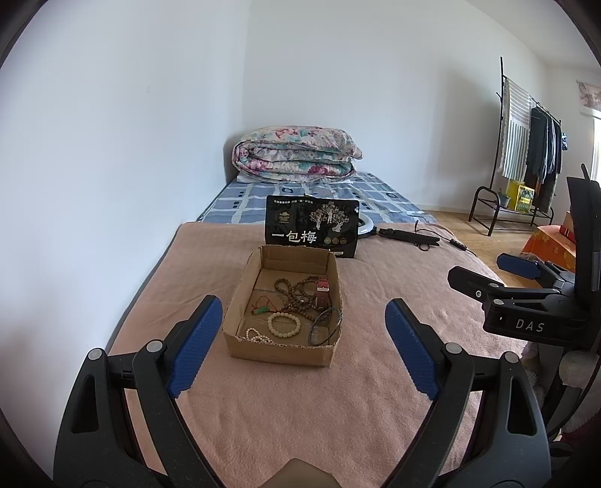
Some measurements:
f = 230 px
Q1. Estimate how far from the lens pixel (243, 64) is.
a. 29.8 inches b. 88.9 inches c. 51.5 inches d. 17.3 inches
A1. c. 51.5 inches

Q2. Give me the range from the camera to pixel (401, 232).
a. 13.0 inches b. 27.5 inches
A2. b. 27.5 inches

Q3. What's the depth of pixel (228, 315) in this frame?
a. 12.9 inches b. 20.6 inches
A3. a. 12.9 inches

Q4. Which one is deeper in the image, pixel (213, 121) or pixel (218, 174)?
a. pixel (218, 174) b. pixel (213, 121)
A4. a. pixel (218, 174)

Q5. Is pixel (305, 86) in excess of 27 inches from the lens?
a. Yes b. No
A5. a. Yes

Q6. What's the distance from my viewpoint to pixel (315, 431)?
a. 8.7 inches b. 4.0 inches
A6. a. 8.7 inches

